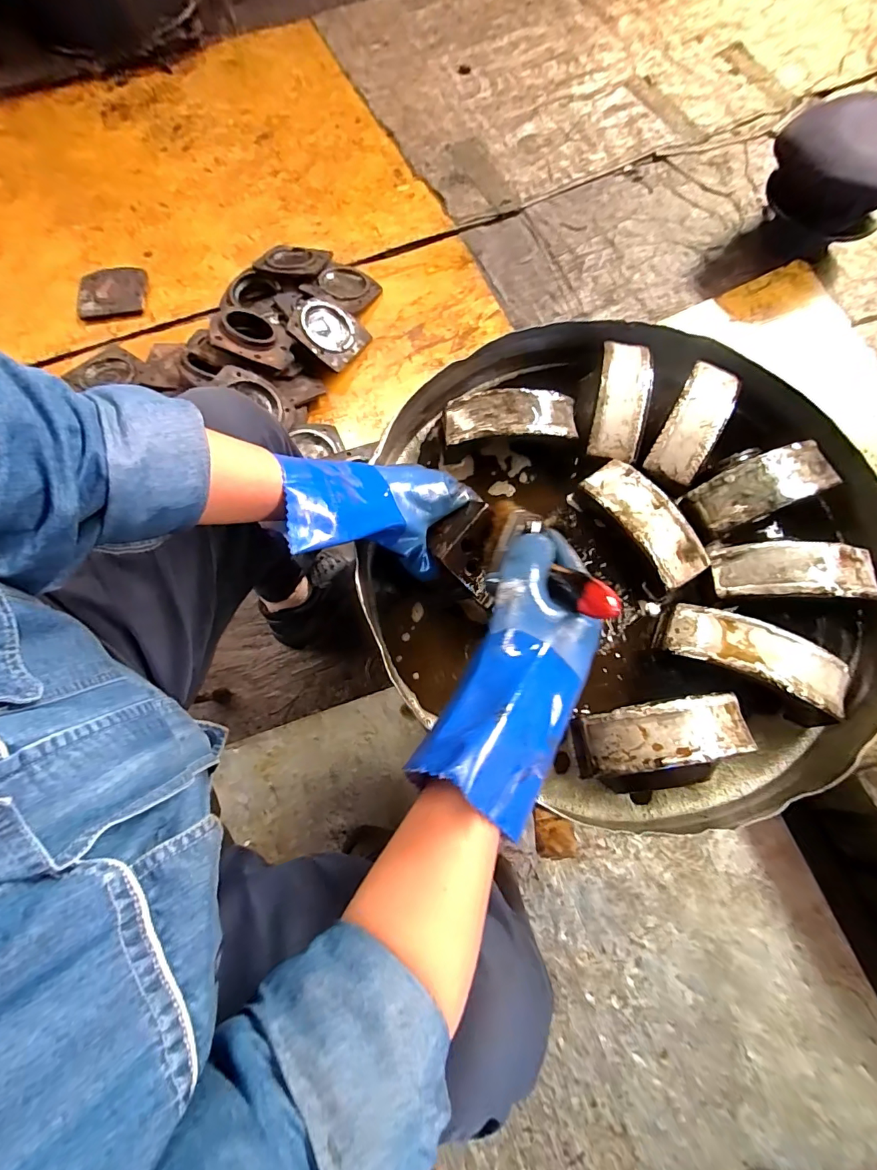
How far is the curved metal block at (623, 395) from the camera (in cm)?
56.7
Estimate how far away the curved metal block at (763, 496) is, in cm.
52.6
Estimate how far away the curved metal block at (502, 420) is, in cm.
55.7
